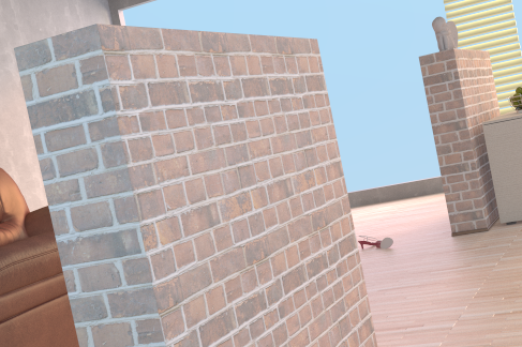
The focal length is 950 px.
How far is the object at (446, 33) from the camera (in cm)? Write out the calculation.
Endpoints: (438, 16), (447, 50)
Real size ≈ 20.9 cm
Size in pixels = sqrt((447 - 438)^2 + (50 - 16)^2) = 35 px
Depth = focal length * real size / size in pixels = 950 * 20.9 / 35 = 567.3 cm
